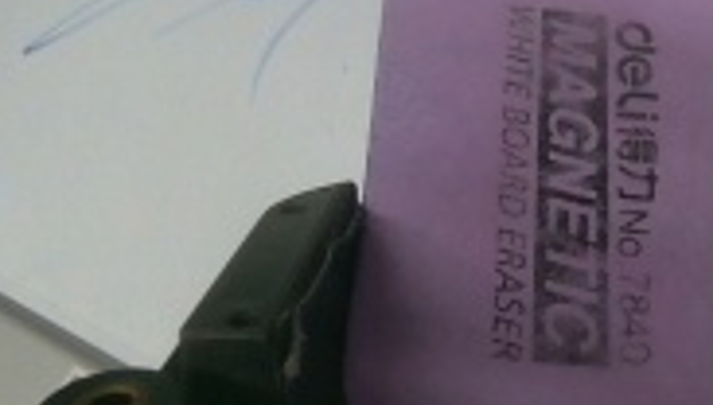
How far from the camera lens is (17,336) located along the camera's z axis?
9.18 inches

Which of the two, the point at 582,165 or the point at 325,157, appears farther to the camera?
the point at 325,157

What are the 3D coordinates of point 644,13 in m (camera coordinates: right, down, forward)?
(0.035, -0.023, 0.100)

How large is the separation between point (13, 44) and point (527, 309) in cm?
27.8

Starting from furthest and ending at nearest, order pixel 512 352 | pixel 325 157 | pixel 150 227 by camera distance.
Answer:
pixel 150 227
pixel 325 157
pixel 512 352

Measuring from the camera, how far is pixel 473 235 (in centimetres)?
9.2

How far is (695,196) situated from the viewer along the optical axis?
0.090 m

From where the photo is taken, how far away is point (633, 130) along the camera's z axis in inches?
3.68

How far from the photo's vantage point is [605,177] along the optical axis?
9.2 centimetres

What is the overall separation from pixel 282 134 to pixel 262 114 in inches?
0.42

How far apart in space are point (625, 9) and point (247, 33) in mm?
171

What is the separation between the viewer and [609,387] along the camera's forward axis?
0.084 meters

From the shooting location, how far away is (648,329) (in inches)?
3.37

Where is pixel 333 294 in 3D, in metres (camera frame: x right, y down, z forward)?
(-0.002, 0.009, 0.085)

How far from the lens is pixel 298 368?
2.94 inches

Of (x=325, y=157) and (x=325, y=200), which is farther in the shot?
(x=325, y=157)

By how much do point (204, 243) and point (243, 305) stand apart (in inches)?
5.96

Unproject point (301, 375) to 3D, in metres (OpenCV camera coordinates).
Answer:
(-0.004, 0.015, 0.075)

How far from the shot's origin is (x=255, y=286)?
3.09 inches

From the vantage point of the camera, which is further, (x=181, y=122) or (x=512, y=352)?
(x=181, y=122)

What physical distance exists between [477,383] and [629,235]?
0.075 ft

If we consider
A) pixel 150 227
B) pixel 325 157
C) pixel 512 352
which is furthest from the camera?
pixel 150 227

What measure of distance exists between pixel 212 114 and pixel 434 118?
0.157m
